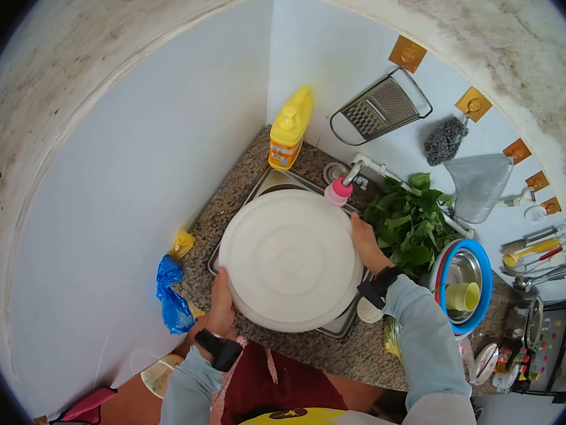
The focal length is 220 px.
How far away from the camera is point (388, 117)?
1.320ft

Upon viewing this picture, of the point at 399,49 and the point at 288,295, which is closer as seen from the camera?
the point at 399,49

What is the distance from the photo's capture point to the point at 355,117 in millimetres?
468

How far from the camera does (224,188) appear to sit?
1.919ft

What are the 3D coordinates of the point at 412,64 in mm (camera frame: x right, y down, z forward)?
(228, -268, 274)

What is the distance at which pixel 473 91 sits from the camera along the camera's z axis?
0.756 feet

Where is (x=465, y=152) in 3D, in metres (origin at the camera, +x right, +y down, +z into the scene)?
(0.380, -0.127, 0.326)

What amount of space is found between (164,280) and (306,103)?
0.559 meters

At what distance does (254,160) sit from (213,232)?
0.237 metres

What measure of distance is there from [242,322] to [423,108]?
0.636 meters

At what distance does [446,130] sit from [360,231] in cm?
28.6

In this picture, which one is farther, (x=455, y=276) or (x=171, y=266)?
(x=455, y=276)

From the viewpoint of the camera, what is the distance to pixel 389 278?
0.369 meters

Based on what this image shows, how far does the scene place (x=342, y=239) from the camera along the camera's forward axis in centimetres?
46.0

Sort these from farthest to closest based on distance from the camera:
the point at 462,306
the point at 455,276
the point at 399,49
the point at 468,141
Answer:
1. the point at 455,276
2. the point at 462,306
3. the point at 468,141
4. the point at 399,49

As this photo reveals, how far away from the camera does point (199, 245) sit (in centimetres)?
53.7

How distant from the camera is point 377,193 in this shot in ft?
1.974

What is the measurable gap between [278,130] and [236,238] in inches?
9.78

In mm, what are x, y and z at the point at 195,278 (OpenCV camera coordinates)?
(-225, 169, 511)

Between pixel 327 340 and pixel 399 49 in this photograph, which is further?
pixel 327 340

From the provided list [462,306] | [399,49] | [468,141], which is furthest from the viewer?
[462,306]

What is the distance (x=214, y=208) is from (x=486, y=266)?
33.58 inches

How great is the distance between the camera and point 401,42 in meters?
0.251
